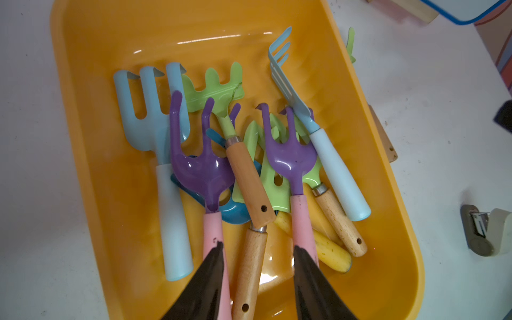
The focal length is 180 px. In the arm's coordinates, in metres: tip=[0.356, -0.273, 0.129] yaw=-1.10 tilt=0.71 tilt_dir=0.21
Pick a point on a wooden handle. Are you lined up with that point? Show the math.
Wooden handle: pixel (250, 266)
Spot straight below the gripper: (235, 226)
Error right in the image ≈ 0.015 m
Error up in the image ≈ -0.035 m
Image right, in the arm's axes = (cos(yaw), sin(yaw)) = (cos(-1.10), sin(-1.10)) = (0.454, -0.891)
Image up, in the arm's axes = (-sin(yaw), cos(yaw)) = (0.891, 0.454)
Move = error right * image right + error up * image up = 0.015 * (0.454, -0.891) + (-0.035) * (0.891, 0.454) = (-0.024, -0.029) m
Target = tip + move = (0.356, -0.273) + (-0.024, -0.029) = (0.332, -0.302) m
Distance to move = sqrt((-0.024)^2 + (-0.029)^2) = 0.038 m
Lined up (within 0.02 m)? 0.038 >= 0.02, so no
